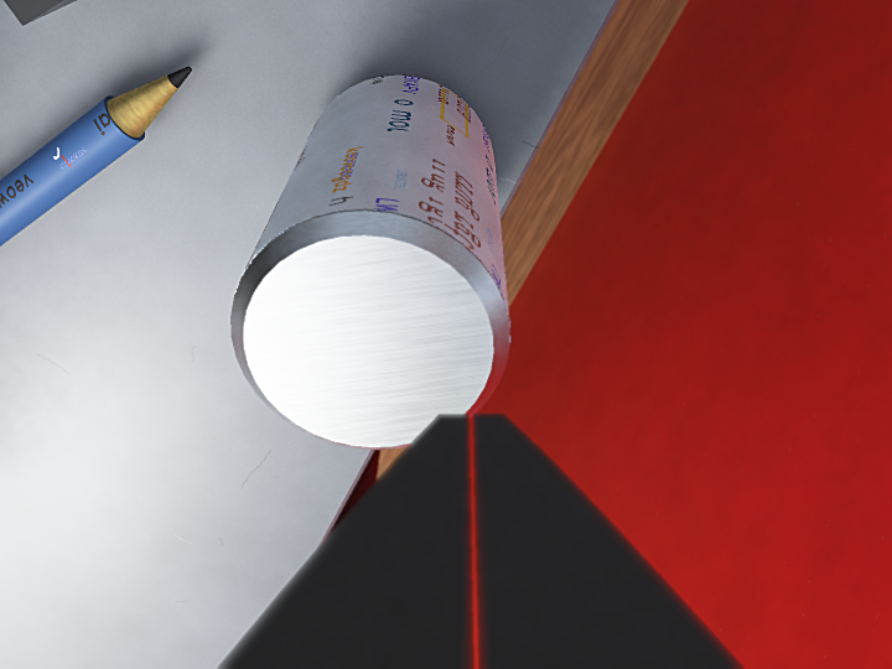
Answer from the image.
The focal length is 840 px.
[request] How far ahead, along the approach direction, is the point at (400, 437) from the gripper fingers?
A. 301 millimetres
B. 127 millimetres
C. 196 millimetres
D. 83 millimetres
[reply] D.
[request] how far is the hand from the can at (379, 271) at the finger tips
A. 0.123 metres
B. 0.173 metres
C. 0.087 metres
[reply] C.
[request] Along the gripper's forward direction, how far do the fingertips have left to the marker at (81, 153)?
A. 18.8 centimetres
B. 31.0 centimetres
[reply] A.
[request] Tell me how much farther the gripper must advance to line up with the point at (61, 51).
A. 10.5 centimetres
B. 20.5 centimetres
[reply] B.
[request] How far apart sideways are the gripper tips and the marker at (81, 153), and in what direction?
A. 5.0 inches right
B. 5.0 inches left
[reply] B.
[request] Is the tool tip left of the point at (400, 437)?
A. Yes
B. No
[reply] B.
